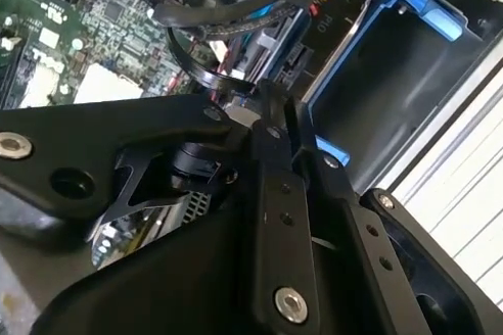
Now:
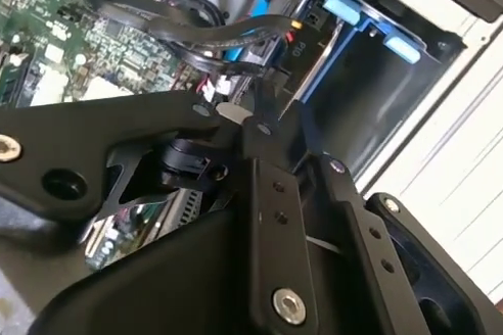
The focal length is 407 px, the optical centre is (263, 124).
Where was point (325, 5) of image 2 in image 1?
out of view
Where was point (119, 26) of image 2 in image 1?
[118, 8]
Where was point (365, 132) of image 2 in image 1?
[391, 121]
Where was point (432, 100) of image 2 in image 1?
[475, 83]
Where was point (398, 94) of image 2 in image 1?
[429, 79]
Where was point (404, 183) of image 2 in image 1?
[420, 181]
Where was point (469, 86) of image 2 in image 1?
hidden
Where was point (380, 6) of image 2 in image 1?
out of view
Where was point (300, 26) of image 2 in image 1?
out of view
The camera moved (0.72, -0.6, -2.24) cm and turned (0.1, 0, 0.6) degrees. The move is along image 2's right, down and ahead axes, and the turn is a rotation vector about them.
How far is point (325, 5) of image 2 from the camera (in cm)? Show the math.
Match in image 1: out of view, so can't triangulate
Depth by eye ~ 17.1 cm
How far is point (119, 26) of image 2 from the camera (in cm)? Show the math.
Match in image 1: (118, 8)
Lens distortion: small
With the camera's turn undone = (118, 8) rotated by (-0.1, 0, -0.6) degrees = (117, 10)
Parallax in y = 10 - 26 = -16 px
Pixels from centre = 10 - 124 = -114 px
Depth = (focal length * move down - pixels from centre * move ahead) / parallax = (407 * (-0.6) - (-114) * (-2.24)) / (-16) = (-244.2 - 255.36) / (-16) = -499.56 / (-16) = 31.2 cm
